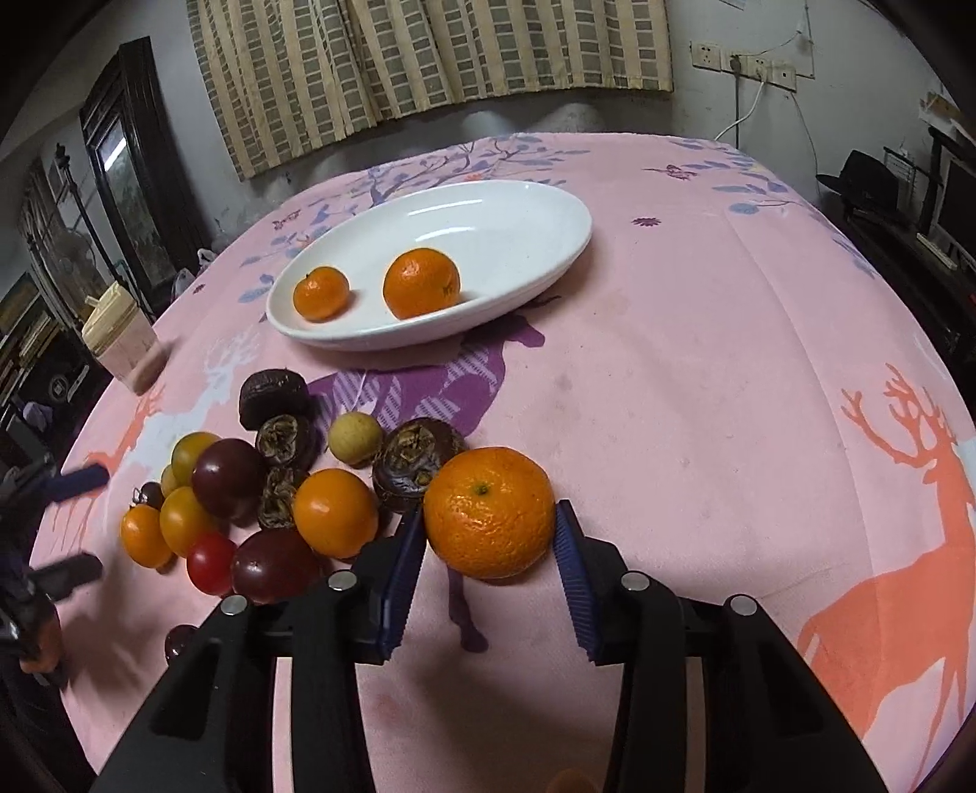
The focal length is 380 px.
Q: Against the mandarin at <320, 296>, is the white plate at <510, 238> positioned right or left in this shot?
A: Right.
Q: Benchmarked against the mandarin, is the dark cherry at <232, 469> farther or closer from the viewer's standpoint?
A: Closer.
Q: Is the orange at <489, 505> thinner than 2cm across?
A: No.
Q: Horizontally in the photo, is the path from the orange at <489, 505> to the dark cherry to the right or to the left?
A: Left.
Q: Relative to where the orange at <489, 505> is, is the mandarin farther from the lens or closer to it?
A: Farther.
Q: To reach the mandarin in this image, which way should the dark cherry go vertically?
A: Up.
